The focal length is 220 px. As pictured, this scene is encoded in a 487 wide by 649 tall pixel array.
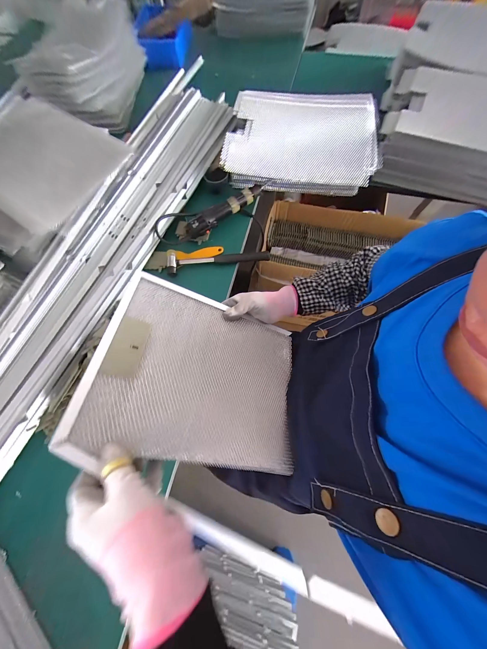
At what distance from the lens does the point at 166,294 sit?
1.251ft

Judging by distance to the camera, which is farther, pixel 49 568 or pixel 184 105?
pixel 184 105

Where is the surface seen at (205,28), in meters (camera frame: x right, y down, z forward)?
(-0.105, -0.824, 0.622)

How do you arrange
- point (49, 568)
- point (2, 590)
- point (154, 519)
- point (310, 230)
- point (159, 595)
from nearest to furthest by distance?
point (159, 595) < point (154, 519) < point (2, 590) < point (49, 568) < point (310, 230)

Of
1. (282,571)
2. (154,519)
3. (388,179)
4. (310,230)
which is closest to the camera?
(154,519)

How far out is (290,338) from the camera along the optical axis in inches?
19.58

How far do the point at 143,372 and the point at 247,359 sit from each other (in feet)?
0.59

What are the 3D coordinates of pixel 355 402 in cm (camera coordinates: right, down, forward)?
(11.0, 7.6, 21.8)

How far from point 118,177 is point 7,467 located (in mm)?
594

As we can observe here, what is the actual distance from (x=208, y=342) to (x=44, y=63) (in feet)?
2.52

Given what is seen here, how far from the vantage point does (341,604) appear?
0.921ft

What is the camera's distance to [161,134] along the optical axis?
55.5cm

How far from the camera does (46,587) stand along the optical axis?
37.3 centimetres

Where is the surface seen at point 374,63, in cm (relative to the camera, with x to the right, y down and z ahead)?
(36.0, -71.6, 61.2)

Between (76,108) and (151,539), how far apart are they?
3.092 ft

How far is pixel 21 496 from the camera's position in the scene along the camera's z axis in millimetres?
402

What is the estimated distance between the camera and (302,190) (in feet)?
1.92

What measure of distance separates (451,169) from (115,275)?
755 mm

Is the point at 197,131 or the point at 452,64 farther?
the point at 197,131

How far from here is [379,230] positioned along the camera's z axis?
0.72 m

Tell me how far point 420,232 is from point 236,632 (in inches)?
33.57

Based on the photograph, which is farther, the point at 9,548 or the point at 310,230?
the point at 310,230

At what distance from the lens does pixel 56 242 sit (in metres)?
0.44
